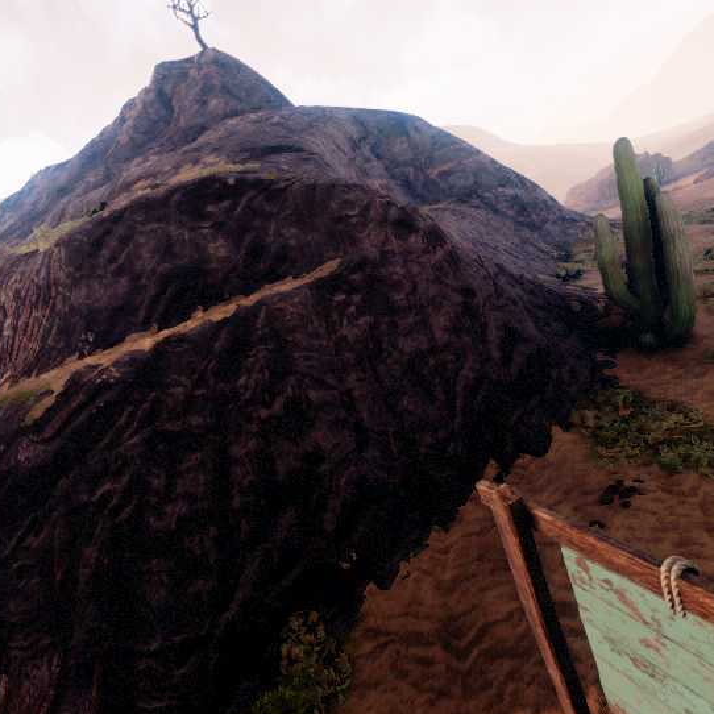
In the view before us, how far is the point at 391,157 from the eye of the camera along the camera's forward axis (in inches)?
963

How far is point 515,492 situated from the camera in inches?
92.1

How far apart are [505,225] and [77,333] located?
64.7ft

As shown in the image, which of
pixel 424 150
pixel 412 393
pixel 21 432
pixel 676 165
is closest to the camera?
pixel 21 432

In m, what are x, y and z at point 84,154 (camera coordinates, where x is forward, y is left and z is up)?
(28.98, 18.79, 13.94)

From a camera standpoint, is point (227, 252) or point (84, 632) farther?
point (227, 252)

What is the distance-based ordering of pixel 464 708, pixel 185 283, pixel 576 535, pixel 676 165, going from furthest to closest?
1. pixel 676 165
2. pixel 185 283
3. pixel 464 708
4. pixel 576 535

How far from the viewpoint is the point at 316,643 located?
4.37m

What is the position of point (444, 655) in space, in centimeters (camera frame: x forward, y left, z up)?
(384, -81, -275)

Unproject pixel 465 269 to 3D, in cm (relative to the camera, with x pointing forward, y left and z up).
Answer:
(832, -211, 170)

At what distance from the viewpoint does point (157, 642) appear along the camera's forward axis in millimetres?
4019

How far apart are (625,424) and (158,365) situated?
22.4 feet

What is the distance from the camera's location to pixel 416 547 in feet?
17.4

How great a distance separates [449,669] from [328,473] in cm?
266

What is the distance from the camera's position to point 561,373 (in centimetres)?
795

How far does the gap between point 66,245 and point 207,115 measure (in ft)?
66.2

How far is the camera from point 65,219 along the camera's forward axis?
1804cm

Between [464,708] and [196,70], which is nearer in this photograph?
[464,708]

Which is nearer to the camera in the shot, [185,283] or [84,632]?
[84,632]

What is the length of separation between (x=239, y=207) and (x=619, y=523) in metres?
8.85

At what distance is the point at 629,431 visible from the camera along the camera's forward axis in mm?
6097

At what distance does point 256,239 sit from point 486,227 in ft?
48.3

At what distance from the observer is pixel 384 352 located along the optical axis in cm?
700
